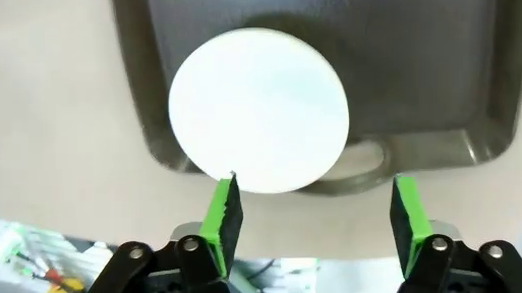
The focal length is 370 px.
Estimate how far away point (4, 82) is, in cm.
28.9
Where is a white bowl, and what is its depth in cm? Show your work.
Location: (258, 105)
Edge pixels: (169, 110), (347, 110)
Size in pixels = 347 − 169 = 178 px
True size ≈ 11.1 cm
Distance = focal length × true size ÷ size in pixels = 370 × 11.1 ÷ 178 = 23.1 cm
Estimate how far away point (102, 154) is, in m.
0.314
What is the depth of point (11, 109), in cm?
30.1
